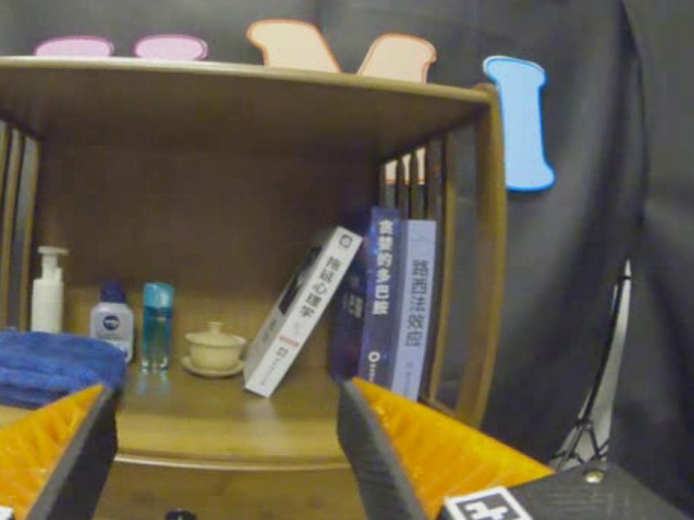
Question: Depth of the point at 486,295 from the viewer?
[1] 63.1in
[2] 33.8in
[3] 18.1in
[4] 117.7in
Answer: [3] 18.1in

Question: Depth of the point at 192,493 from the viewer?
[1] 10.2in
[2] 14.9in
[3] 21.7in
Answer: [2] 14.9in

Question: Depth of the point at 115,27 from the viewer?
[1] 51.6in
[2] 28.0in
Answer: [2] 28.0in

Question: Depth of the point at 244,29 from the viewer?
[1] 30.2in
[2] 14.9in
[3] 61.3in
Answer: [1] 30.2in

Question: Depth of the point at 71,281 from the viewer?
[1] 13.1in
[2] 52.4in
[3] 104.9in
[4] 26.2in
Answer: [4] 26.2in

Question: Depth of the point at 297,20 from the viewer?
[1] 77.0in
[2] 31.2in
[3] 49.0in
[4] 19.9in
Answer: [2] 31.2in

